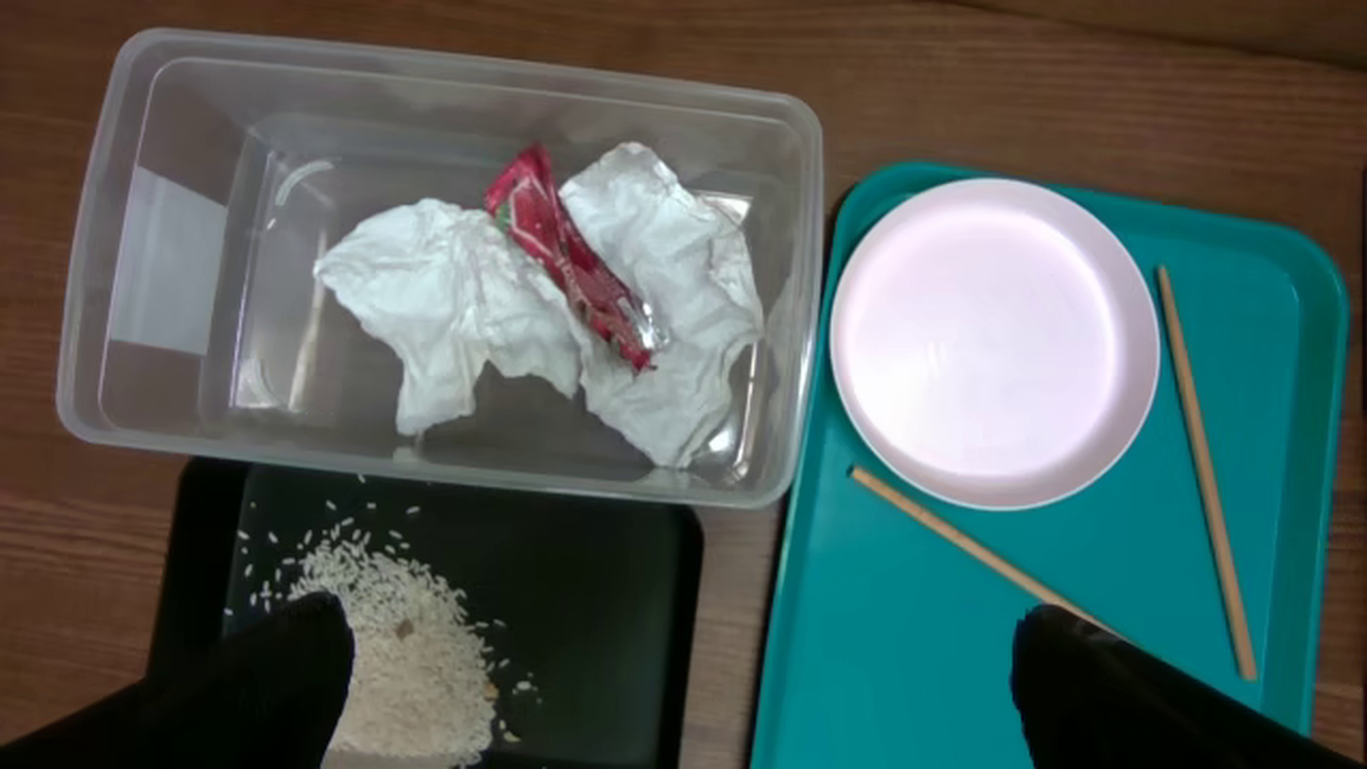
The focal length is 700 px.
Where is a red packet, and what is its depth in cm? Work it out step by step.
Pixel: (524, 206)
Edges: (508, 168), (640, 368)
Size in the image = √((640 - 508)² + (368 - 168)²) = 240 px
Real size ≈ 12.6 cm
Depth = focal length × real size / size in the image = 700 × 12.6 / 240 = 36.8 cm
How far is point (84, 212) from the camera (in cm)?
30.0
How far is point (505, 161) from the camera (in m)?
0.399
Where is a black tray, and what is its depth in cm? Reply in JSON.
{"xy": [577, 567], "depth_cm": 39.2}
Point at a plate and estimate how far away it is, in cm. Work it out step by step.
Pixel: (994, 319)
Edges: (995, 180), (995, 509)
Size in the image = 509 - 180 = 329 px
Real size ≈ 18.9 cm
Depth = focal length × real size / size in the image = 700 × 18.9 / 329 = 40.2 cm
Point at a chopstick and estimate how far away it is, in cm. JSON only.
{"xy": [1235, 616], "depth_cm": 39.6}
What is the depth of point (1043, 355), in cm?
40.7
